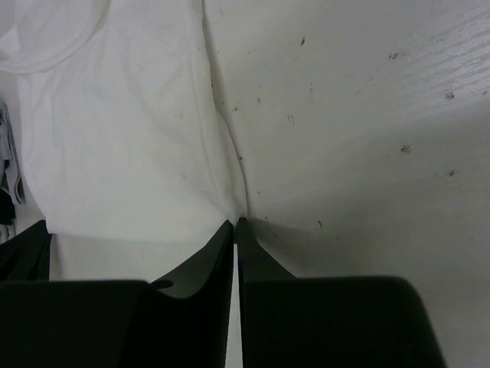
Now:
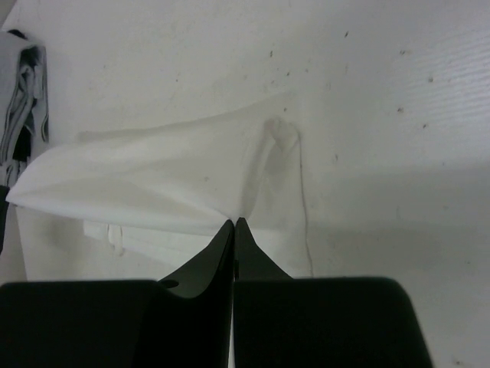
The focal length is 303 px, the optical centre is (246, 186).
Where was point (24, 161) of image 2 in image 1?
[11, 224]
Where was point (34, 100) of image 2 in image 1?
[6, 161]
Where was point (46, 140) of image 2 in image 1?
[22, 202]
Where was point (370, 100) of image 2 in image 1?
[354, 135]
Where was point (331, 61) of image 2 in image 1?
[289, 83]
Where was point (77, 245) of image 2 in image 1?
hidden
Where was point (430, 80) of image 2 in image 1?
[450, 96]
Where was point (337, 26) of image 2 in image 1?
[288, 31]
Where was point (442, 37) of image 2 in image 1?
[459, 19]
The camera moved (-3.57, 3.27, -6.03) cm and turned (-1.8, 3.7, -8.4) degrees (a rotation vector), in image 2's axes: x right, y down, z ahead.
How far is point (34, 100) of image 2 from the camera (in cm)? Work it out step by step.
Same point in image 1: (6, 161)
Lens distortion: small
Corrected for the turn = (6, 161) rotated by (1.8, -3.7, 8.4) degrees = (-21, 111)
Disparity in x = -21 - 34 = -55 px
Pixels from centre = -21 - 246 = -267 px
Depth = (focal length * move right - pixels from centre * move ahead) / disparity = (303 * (-3.57) - (-267) * (-6.03)) / (-55) = (-1081.71 - 1610.01) / (-55) = -2691.72 / (-55) = 48.9 cm
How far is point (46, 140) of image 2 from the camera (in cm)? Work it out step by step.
Same point in image 1: (22, 202)
Lens distortion: small
Corrected for the turn = (22, 202) rotated by (1.8, -3.7, 8.4) degrees = (-9, 157)
Disparity in x = -9 - 46 = -55 px
Pixels from centre = -9 - 246 = -255 px
Depth = (focal length * move right - pixels from centre * move ahead) / disparity = (303 * (-3.57) - (-255) * (-6.03)) / (-55) = (-1081.71 - 1537.65) / (-55) = -2619.36 / (-55) = 47.6 cm
